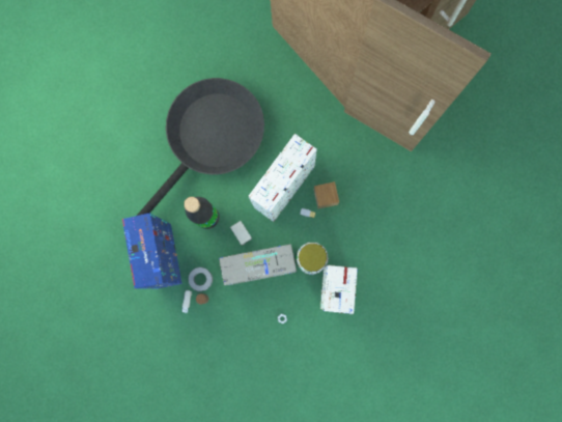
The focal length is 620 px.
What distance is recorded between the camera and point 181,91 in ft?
4.941

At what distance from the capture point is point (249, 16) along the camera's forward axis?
1.573m

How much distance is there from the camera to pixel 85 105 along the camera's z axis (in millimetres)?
1555

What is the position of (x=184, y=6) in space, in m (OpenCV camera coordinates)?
(-0.248, -0.522, 1.581)

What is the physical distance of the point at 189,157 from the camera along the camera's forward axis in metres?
1.522

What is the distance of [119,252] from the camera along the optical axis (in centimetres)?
150.6

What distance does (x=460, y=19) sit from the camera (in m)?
1.554

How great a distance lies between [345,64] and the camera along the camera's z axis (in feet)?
4.263

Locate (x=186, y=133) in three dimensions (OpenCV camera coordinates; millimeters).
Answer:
(-236, -193, 1535)

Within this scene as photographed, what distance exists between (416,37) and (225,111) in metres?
0.665

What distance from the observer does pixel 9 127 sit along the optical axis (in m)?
1.553

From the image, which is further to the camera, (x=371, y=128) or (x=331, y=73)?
(x=371, y=128)

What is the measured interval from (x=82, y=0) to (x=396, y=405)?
1.274 meters

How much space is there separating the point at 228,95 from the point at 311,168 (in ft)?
0.922

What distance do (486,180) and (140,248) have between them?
83.2 cm

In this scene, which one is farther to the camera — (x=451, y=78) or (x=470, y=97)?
(x=470, y=97)

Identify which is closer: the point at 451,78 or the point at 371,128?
the point at 451,78
